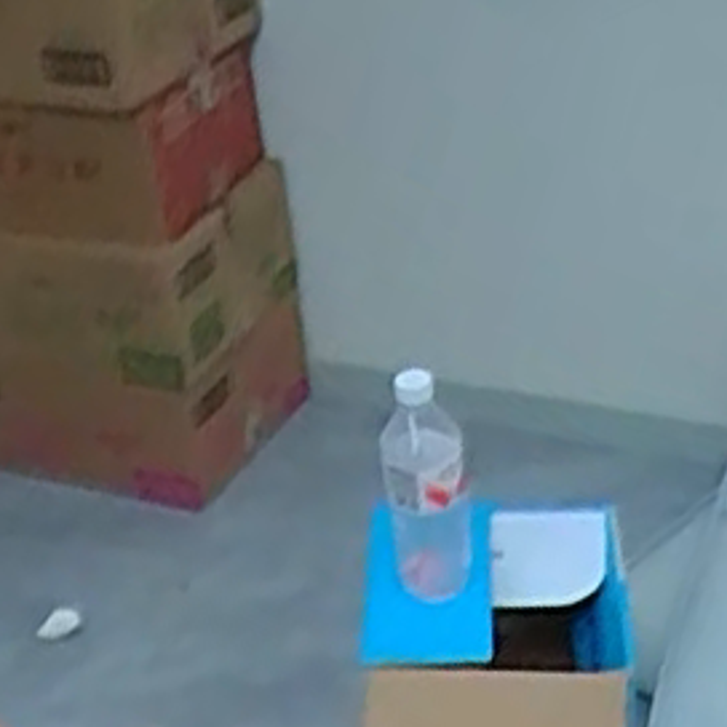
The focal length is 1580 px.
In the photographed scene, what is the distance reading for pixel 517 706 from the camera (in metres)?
1.236

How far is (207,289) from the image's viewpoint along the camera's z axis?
1.737 metres

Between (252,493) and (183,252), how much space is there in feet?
0.942

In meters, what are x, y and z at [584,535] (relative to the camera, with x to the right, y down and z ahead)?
(0.192, 0.150, 1.356)

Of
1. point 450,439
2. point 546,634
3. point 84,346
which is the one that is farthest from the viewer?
point 84,346

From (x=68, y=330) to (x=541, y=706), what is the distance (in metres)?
0.857

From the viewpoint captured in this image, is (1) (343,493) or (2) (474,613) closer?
(2) (474,613)

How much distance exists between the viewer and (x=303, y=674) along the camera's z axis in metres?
1.748

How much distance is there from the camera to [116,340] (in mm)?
1849

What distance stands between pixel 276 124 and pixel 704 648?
0.766 meters

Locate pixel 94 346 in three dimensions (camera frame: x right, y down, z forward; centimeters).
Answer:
(-31.4, -1.9, 186.7)

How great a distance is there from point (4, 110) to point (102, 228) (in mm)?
163

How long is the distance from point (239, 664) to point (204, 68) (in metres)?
0.662

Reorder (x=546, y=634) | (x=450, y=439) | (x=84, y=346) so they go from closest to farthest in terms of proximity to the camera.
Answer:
1. (x=450, y=439)
2. (x=546, y=634)
3. (x=84, y=346)

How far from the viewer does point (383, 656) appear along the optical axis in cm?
130.0

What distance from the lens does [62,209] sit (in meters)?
1.772

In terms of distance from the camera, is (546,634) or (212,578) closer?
(546,634)

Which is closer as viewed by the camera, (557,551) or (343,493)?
(557,551)

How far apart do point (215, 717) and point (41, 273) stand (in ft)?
1.794

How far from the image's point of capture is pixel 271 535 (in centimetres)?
180.3

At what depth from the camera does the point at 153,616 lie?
6.010 feet

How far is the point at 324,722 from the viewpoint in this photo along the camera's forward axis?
1725mm

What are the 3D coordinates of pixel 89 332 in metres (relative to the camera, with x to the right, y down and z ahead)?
(-0.318, -0.035, 1.856)
